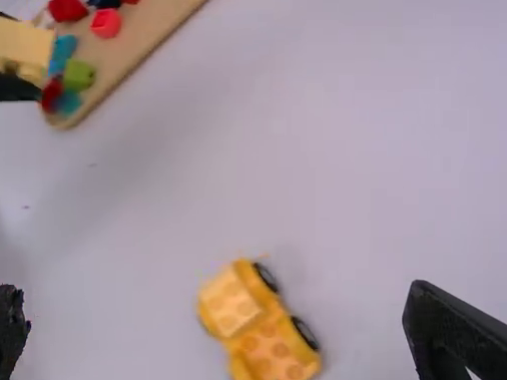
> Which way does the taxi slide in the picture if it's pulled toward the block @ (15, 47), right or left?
left
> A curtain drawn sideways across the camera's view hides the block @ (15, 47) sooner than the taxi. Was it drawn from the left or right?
left
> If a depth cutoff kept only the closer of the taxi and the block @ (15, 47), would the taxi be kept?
no
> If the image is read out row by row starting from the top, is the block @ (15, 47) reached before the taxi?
yes
